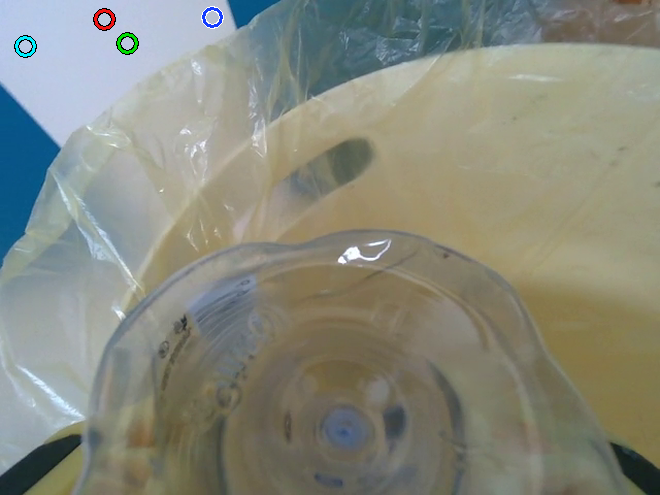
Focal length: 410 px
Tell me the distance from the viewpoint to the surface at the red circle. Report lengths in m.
Roughly 0.184m.
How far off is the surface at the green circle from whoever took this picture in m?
That's 0.194m.
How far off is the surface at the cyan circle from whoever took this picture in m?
Around 0.189m.
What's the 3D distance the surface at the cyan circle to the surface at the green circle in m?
Just about 0.046m.
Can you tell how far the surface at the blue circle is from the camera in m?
It's 0.190m away.
